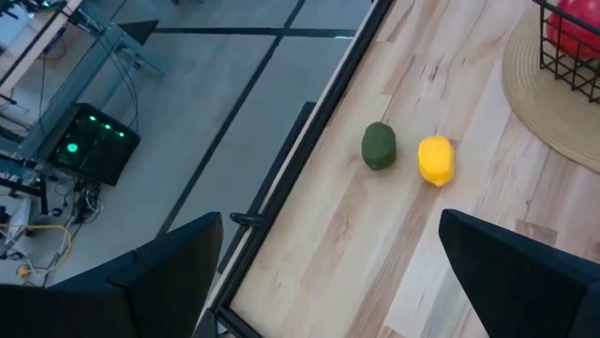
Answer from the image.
Operator: Okay, the surface at x=46, y=324 versus the surface at x=270, y=39: which one's closer to the camera? Answer in JSON.
Robot: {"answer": "surface at x=46, y=324"}
Operator: Distance between the surface at x=46, y=324 and the surface at x=270, y=39 please
[feet] Answer in JSON.
Robot: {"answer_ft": 8.2}
Operator: Find the depth of the surface at x=14, y=44. [feet] Answer in JSON.
Robot: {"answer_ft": 7.6}
Operator: The surface at x=359, y=157 is how far from the camera (feet)? Answer in JSON.
Robot: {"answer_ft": 1.6}
Operator: Tell me the distance from the viewpoint to the surface at x=487, y=73. [feet] Answer in JSON.
Robot: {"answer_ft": 1.5}
